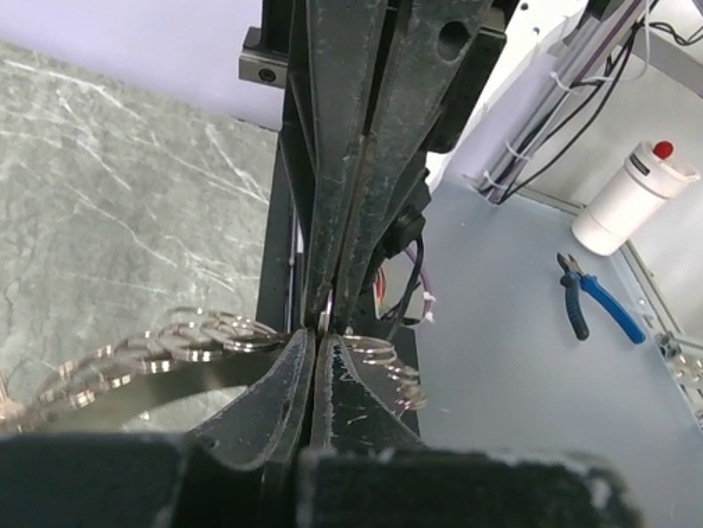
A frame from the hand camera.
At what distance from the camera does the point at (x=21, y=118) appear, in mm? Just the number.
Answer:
538
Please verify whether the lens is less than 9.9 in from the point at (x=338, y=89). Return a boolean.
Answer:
true
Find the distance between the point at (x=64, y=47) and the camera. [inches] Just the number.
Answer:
26.3
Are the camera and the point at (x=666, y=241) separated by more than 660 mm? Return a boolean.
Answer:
true
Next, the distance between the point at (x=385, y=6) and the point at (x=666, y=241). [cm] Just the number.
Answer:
112.6
